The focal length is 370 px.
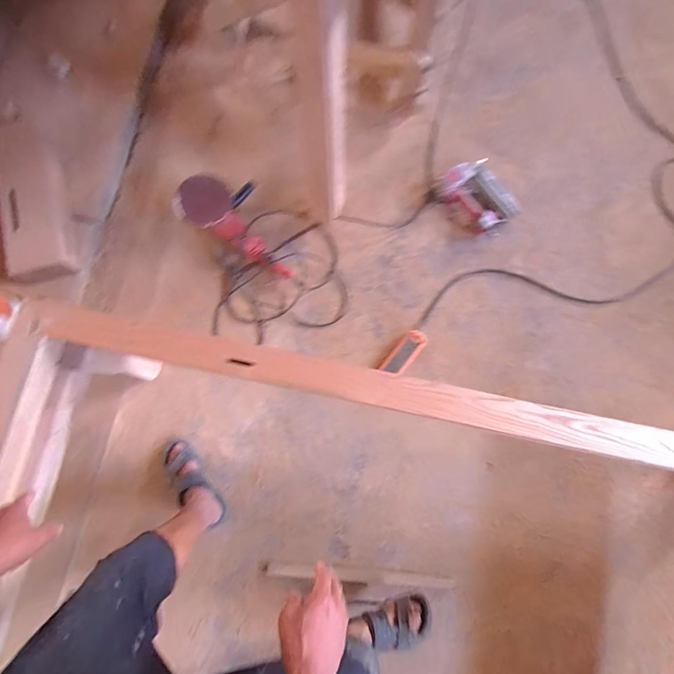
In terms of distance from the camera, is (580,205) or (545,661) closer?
(545,661)

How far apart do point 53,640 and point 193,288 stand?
3.359ft

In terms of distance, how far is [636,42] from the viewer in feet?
5.162

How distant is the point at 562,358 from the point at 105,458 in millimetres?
1520

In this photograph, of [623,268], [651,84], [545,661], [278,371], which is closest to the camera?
[278,371]

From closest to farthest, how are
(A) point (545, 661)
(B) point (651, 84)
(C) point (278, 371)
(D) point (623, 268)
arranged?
1. (C) point (278, 371)
2. (A) point (545, 661)
3. (D) point (623, 268)
4. (B) point (651, 84)

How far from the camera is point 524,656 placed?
1095mm

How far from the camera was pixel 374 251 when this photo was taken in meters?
1.354

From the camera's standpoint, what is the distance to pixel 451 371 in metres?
1.257

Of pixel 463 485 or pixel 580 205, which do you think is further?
pixel 580 205

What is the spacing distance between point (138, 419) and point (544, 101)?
6.237 ft

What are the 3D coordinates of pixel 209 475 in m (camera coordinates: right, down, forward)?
(-0.408, 0.443, 1.197)

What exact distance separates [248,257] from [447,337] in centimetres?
74.8

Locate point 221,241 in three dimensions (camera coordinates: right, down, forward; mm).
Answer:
(-406, -334, 1316)

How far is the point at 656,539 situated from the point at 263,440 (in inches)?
51.85

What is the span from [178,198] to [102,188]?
1.491ft

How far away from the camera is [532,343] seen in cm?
127.0

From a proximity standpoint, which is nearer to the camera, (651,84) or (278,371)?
(278,371)

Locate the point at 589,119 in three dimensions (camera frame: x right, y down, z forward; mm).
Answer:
(994, -856, 1476)

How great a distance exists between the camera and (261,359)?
2.526 ft

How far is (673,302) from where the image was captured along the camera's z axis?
1308 millimetres

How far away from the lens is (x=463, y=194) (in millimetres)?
1349

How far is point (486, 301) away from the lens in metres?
1.310
